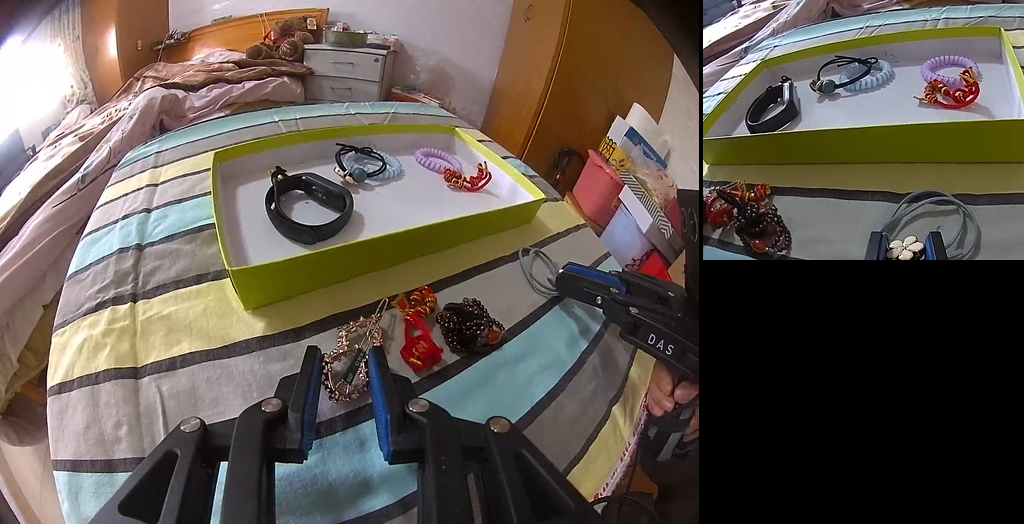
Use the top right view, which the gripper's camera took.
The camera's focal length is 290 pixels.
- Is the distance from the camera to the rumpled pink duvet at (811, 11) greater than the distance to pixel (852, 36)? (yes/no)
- Yes.
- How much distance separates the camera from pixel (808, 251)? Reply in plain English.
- It's about 14.9 centimeters away.
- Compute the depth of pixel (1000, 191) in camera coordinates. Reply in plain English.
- 14.3 centimeters, roughly.
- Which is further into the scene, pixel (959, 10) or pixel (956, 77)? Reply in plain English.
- That would be pixel (959, 10).
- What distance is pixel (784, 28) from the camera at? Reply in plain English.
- I'd say 76.4 centimeters.
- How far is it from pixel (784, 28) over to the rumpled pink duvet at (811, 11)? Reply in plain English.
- ~10.3 centimeters
